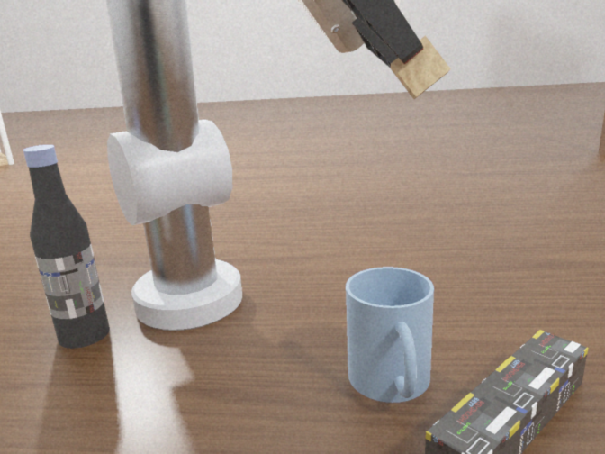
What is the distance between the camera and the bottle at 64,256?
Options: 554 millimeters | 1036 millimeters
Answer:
554 millimeters
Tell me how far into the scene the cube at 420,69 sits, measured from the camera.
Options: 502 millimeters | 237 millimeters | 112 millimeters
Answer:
237 millimeters
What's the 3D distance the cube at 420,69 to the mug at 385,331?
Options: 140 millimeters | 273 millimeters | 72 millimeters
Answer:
273 millimeters
